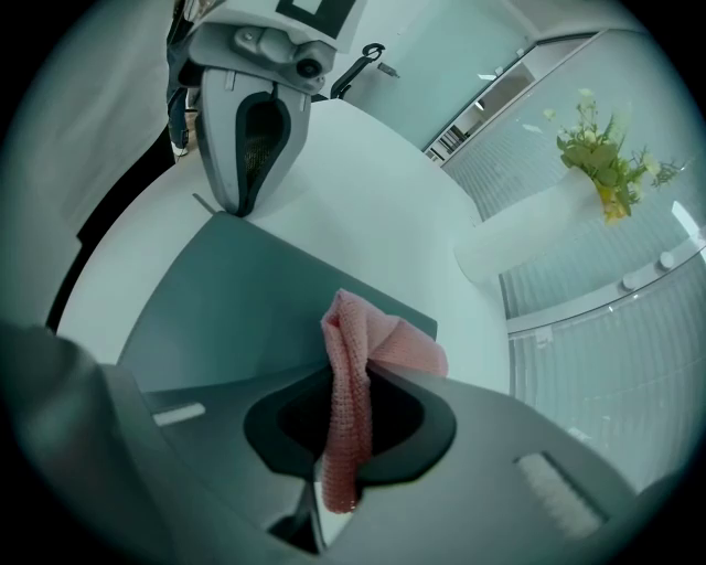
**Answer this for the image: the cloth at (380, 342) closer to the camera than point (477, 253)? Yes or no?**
yes

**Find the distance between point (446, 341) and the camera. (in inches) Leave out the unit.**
6.9

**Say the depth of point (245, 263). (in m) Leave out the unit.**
0.102

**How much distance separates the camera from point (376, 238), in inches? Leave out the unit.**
7.2

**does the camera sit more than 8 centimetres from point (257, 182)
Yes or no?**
yes

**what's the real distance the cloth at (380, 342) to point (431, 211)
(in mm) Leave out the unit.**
272

